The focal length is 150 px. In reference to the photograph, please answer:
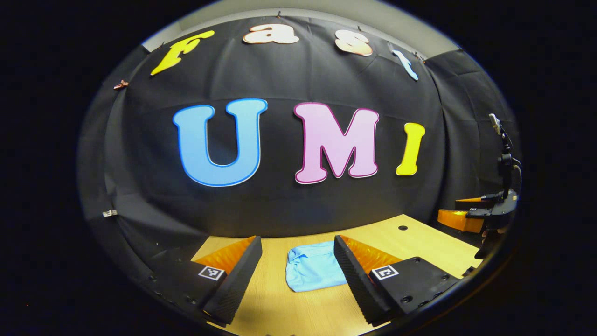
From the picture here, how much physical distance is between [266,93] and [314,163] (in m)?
0.302

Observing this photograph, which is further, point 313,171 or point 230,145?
point 313,171

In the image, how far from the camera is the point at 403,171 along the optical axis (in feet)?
2.011

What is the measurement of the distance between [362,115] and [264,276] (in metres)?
0.728

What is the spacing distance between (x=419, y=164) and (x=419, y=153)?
7.4 centimetres

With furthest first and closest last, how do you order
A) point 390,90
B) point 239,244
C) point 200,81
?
point 390,90
point 200,81
point 239,244

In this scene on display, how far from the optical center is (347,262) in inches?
3.67

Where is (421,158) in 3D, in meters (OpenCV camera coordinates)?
(0.650, -0.079, 0.624)

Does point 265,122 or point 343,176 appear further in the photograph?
point 343,176

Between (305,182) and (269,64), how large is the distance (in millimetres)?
493

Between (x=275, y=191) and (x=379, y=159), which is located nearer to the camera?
(x=275, y=191)

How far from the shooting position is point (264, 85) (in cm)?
40.4

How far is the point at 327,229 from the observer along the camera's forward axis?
629 mm

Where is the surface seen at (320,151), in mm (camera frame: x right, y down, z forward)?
(62, -73, 488)

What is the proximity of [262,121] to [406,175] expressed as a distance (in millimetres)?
705

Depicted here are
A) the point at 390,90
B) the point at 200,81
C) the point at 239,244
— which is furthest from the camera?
the point at 390,90

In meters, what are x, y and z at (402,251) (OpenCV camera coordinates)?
(0.408, 0.367, 0.419)

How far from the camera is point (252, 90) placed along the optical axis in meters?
0.397

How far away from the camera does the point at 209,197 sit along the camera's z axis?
0.436m

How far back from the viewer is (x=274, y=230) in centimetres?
57.2

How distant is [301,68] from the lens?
422 millimetres

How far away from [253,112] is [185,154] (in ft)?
0.878

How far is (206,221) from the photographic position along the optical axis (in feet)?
1.573
